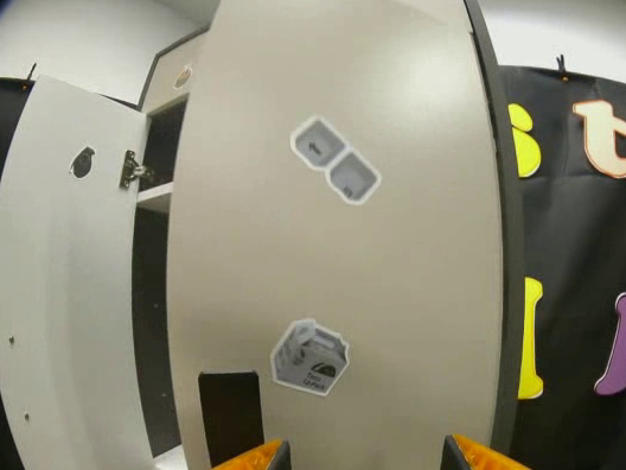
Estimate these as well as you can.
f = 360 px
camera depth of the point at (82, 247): 459 millimeters.
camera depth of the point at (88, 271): 464 millimeters.
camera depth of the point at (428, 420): 220 millimeters.
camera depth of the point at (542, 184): 849 millimeters.
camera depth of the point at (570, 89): 860 millimeters.
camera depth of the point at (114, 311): 498 millimeters.
